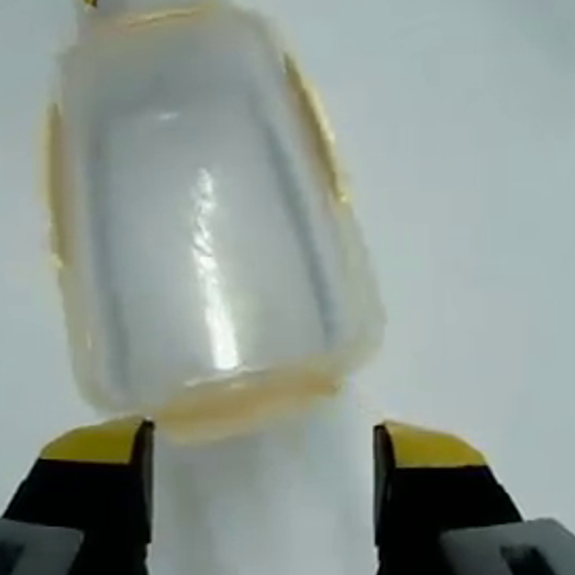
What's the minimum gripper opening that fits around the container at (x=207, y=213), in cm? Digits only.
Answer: 16.1
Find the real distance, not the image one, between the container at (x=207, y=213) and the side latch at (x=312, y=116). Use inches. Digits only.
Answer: 3.5
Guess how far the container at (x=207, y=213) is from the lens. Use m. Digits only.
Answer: 0.231
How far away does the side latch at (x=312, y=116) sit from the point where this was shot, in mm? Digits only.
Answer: 259
